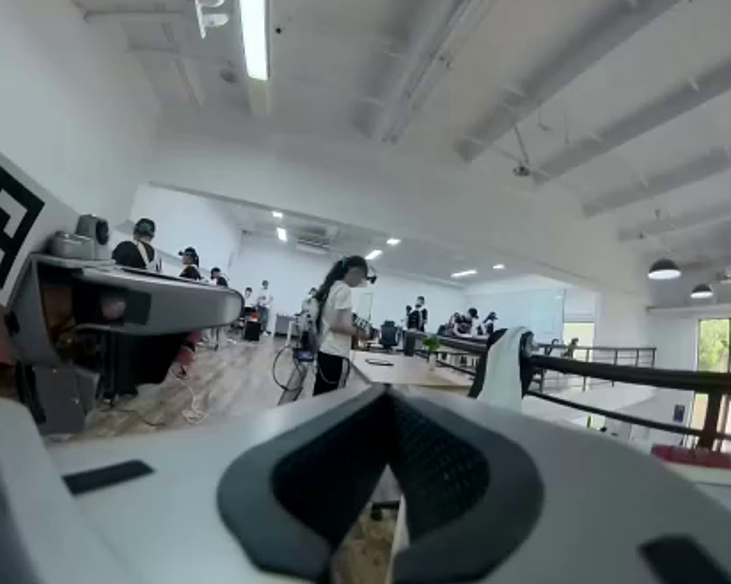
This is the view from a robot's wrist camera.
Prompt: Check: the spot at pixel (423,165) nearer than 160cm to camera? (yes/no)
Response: No

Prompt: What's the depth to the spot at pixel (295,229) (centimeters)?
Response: About 551.5cm.

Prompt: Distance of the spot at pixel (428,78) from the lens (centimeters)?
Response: 199.2cm or so.

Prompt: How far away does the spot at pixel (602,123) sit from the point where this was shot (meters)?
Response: Somewhere near 2.159m.

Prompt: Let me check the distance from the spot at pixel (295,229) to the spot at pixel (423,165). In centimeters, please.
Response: Somewhere around 313.9cm.

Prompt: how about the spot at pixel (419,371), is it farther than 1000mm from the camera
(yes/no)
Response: Yes

